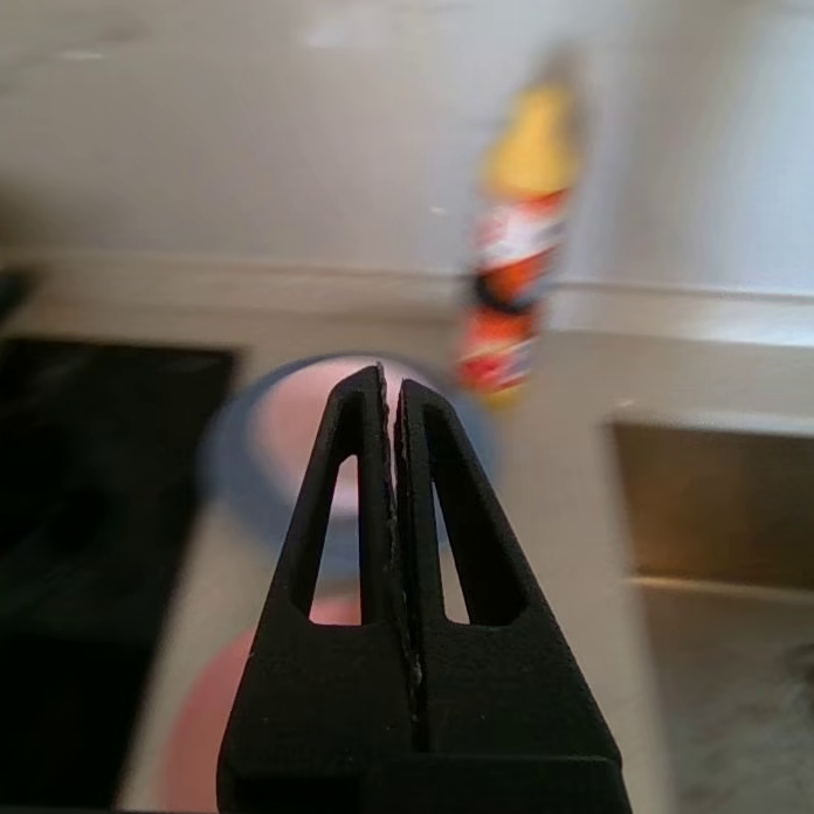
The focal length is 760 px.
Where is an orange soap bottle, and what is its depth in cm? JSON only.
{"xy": [532, 165], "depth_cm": 43.1}
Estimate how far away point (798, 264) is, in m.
0.597
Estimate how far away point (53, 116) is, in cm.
57.0
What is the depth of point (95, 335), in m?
0.668
